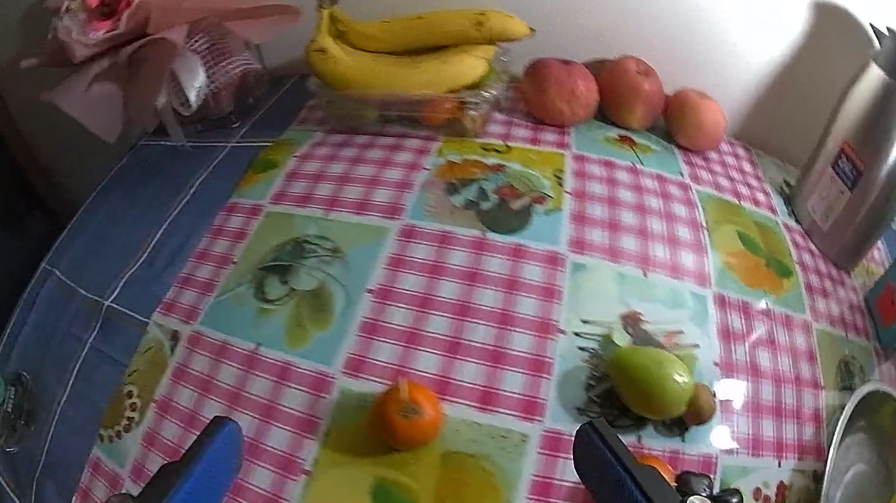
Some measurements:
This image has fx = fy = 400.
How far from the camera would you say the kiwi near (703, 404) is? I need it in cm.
18 centimeters.
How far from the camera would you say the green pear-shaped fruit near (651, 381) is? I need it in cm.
18 centimeters.
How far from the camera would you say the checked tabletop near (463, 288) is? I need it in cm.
26 centimeters.
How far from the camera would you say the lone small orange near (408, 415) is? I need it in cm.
19 centimeters.
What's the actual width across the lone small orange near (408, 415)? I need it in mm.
The lone small orange near (408, 415): about 34 millimeters.
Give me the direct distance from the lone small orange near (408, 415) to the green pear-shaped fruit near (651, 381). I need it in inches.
Looks like 5 inches.
